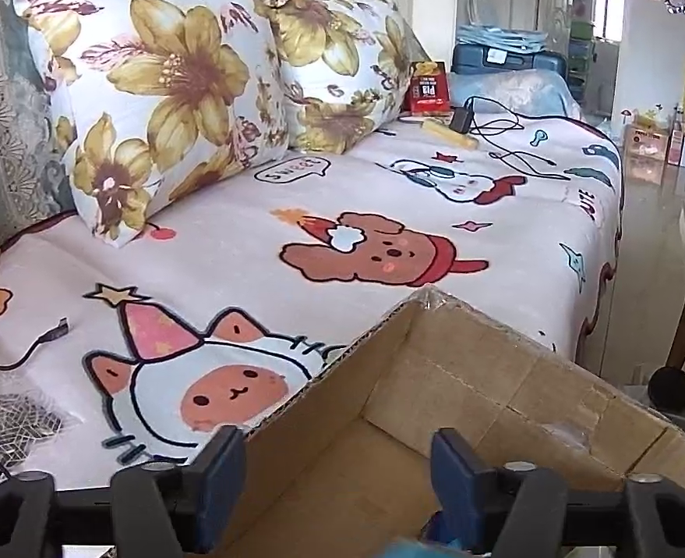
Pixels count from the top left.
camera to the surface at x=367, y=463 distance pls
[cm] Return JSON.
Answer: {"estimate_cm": 27.7}
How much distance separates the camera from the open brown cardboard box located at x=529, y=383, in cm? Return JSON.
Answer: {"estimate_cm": 25.1}
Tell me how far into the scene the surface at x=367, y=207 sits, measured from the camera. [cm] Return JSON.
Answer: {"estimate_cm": 90.9}
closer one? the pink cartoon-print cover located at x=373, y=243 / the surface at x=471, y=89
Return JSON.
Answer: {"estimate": "pink cartoon-print cover located at x=373, y=243"}
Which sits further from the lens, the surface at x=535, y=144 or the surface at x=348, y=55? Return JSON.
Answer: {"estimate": "surface at x=535, y=144"}
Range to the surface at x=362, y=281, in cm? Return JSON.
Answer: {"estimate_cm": 68.6}
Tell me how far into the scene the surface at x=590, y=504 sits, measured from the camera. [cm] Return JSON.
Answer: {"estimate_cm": 8.4}
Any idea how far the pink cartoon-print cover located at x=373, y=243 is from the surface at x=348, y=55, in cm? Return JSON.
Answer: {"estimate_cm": 52.1}
